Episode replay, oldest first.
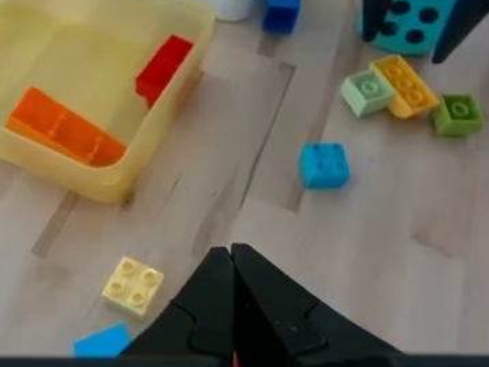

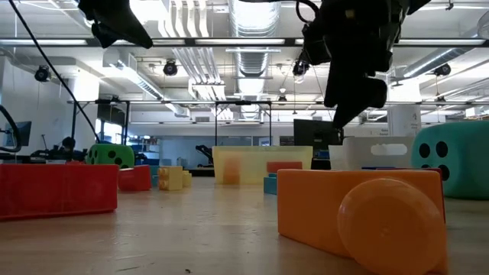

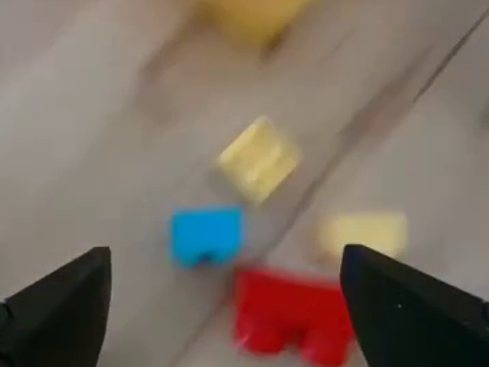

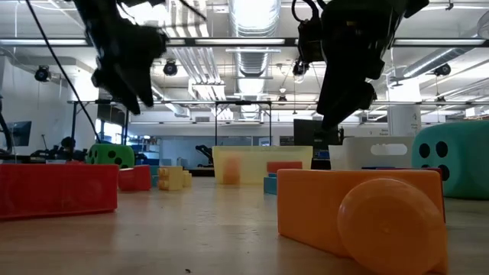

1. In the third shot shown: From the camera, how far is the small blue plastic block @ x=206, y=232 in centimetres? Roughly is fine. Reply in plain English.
The range from the camera to the small blue plastic block @ x=206, y=232 is 21 cm.
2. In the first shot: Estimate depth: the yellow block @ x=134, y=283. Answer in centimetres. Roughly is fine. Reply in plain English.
The yellow block @ x=134, y=283 sits 30 cm from the camera.
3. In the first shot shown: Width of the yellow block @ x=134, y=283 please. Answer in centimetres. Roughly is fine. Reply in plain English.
The width of the yellow block @ x=134, y=283 is 3 cm.
